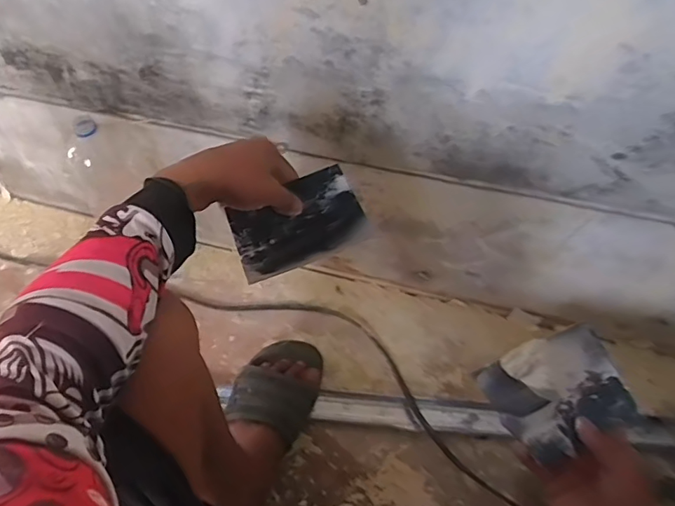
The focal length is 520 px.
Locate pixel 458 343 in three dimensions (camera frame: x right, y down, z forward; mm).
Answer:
(192, 149, 912)

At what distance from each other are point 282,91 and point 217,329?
0.45 m

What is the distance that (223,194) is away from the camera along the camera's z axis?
1.464 ft

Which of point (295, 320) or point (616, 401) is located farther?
point (295, 320)

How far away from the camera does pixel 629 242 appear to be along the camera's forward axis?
2.462 ft

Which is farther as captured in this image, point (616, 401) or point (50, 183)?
point (50, 183)

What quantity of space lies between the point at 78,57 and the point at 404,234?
0.53 metres

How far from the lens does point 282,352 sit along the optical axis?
85.5cm

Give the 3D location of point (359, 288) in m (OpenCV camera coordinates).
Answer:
(0.034, 0.062, 0.929)

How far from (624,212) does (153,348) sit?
0.60 m

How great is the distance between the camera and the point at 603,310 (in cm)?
89.2

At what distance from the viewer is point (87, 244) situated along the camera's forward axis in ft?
1.09

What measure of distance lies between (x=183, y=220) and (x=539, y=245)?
547 mm

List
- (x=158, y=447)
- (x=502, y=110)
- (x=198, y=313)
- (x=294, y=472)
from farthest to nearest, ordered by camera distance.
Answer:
(x=198, y=313) → (x=294, y=472) → (x=502, y=110) → (x=158, y=447)

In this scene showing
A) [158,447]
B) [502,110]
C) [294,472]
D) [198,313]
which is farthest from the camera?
[198,313]

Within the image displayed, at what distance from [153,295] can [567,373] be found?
45.9 cm

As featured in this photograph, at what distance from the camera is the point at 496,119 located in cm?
59.8

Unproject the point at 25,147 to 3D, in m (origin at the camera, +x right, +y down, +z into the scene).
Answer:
(-0.553, -0.187, 0.839)

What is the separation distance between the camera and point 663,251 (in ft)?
2.48

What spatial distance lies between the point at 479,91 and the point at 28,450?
0.52m

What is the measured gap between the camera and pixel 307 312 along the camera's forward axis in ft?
2.98

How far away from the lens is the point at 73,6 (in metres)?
0.57
